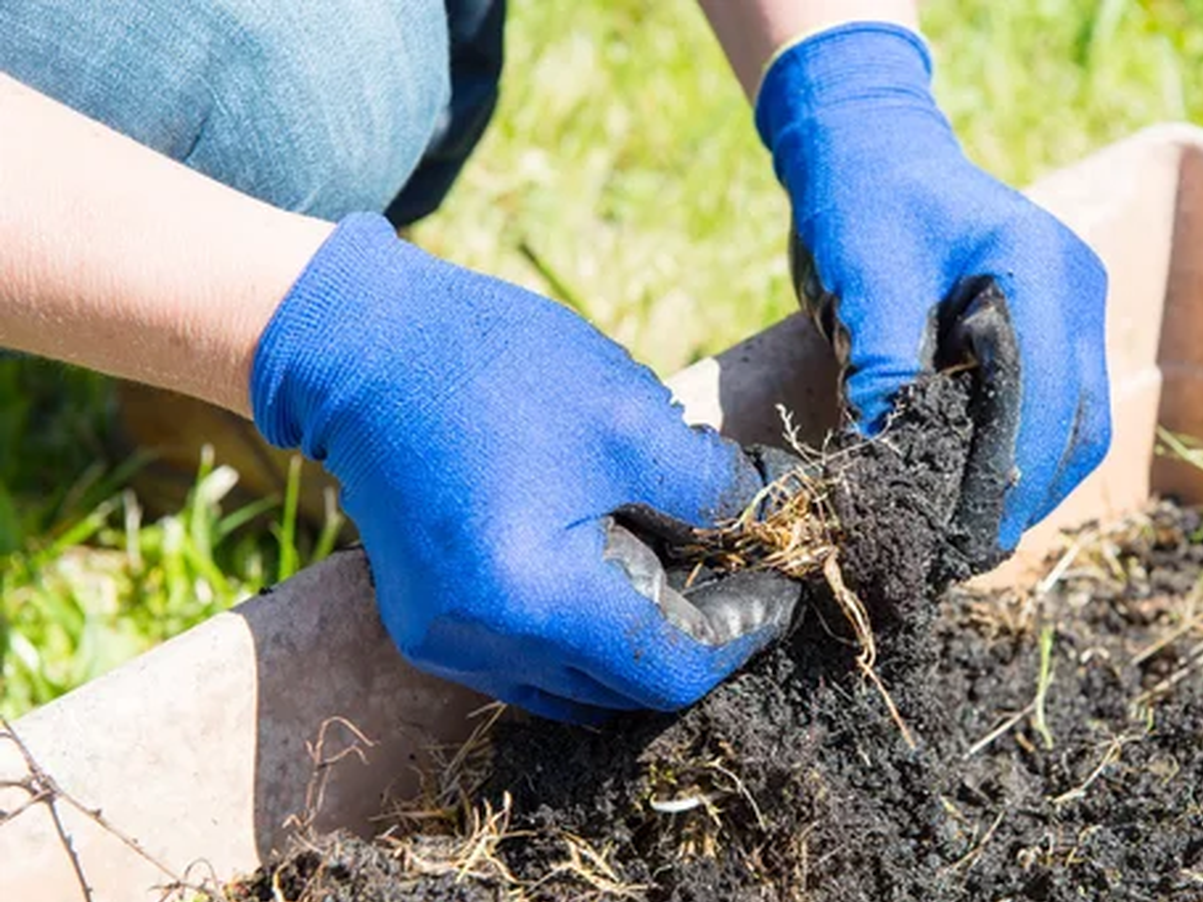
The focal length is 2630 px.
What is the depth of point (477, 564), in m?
0.79
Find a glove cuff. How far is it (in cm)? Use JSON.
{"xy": [310, 329], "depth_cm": 81.0}
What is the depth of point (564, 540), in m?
0.80
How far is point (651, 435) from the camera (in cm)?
82.7
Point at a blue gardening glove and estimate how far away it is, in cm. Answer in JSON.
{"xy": [511, 480], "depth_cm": 80.2}
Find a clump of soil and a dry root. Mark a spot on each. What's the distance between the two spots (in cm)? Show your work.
Clump of soil: pixel (908, 506), depth ≈ 84.4 cm
Dry root: pixel (799, 546), depth ≈ 83.5 cm
Difference across the image ≈ 3.7 cm
Depth difference = 84.4 - 83.5 = 0.9 cm
Distance = sqrt(difference across the image^2 + depth difference^2) = sqrt(3.7^2 + 0.9^2) = 3.8 cm
